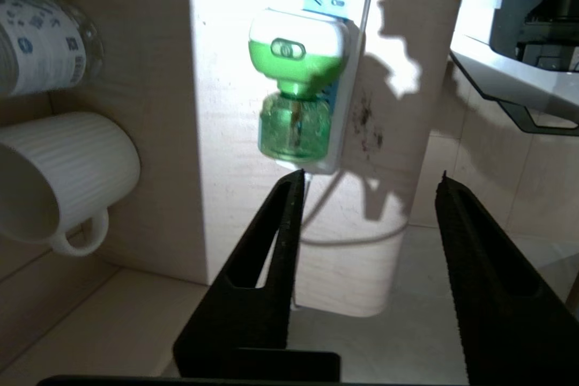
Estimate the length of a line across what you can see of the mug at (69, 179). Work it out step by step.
True size ≈ 12.7 cm
Edge pixels: (69, 113), (69, 254)
Apparent size = 254 - 113 = 141 px
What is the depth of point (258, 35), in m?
0.169
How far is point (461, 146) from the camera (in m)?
1.018
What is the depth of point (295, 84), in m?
0.182
